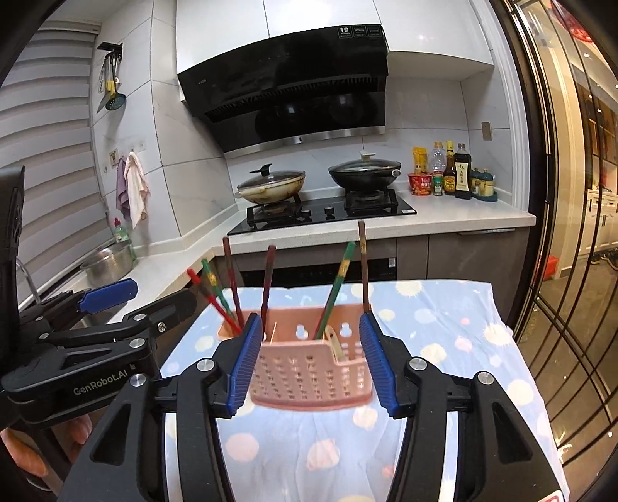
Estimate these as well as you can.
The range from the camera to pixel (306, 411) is 29 cm.
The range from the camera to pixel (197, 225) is 98 cm.
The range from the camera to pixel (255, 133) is 110 cm.
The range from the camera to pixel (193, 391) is 6 cm.
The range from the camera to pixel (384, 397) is 7 cm.
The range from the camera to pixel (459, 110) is 97 cm.
